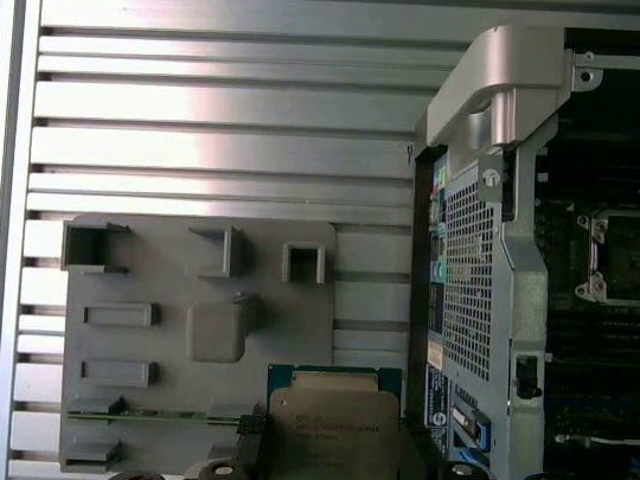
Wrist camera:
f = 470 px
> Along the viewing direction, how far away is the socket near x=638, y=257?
37.3 cm.
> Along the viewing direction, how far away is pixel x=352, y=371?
16.3 cm.
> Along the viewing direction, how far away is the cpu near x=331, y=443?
15.1 cm.
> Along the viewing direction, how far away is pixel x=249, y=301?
34.8 cm.
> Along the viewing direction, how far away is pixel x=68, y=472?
34.5 cm.
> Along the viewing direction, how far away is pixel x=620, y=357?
36.8 cm.
